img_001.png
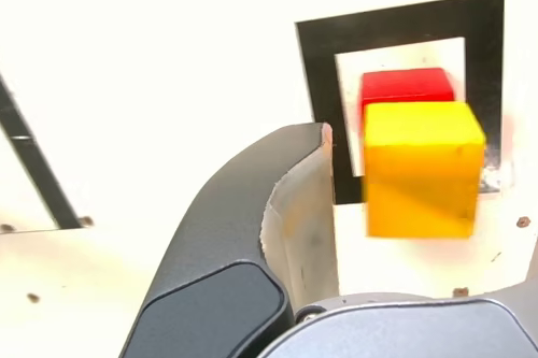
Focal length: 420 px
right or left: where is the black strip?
left
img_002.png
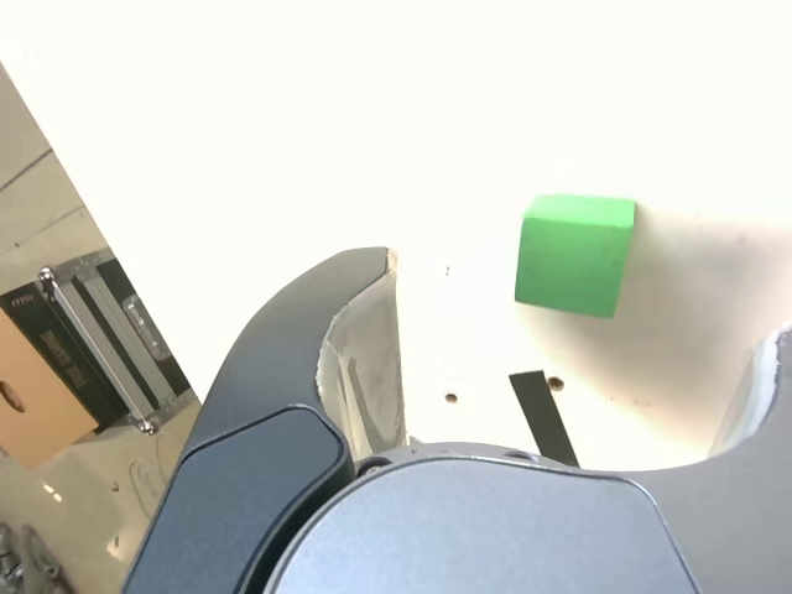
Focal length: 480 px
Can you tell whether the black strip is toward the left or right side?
right
